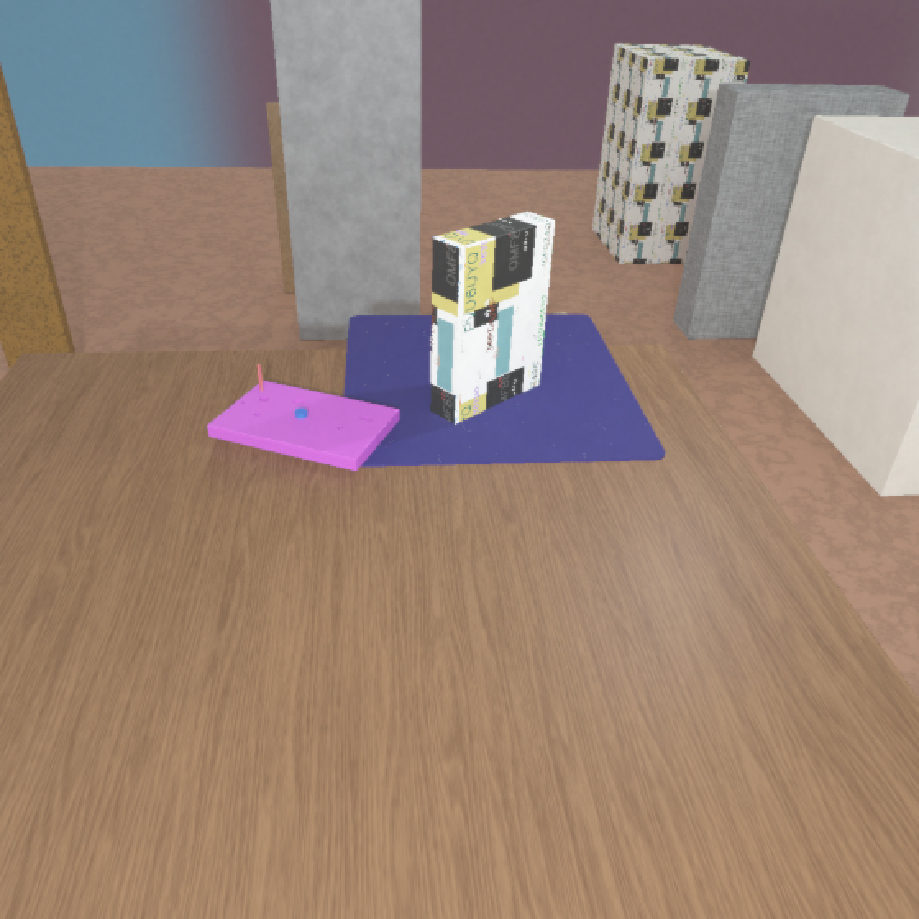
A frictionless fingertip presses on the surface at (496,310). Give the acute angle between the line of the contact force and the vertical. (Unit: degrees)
90 degrees
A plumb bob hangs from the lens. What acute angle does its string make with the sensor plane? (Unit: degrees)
33 degrees
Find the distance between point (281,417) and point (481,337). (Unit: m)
0.25 meters
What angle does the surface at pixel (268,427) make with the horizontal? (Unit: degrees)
0 degrees
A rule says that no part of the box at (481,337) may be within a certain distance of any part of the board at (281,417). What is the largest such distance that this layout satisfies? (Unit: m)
0.04 meters
